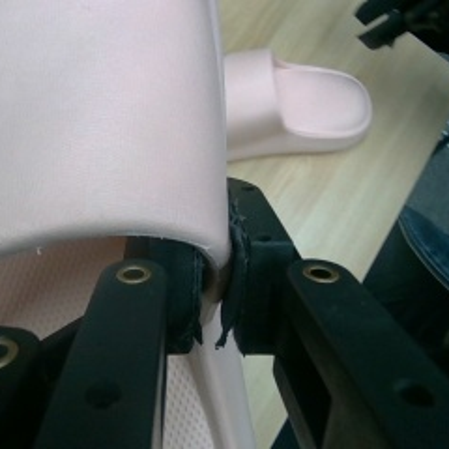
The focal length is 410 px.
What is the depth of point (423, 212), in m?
1.226
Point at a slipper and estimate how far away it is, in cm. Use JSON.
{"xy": [298, 107], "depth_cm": 40.5}
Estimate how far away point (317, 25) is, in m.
0.470
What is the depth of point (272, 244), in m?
0.087
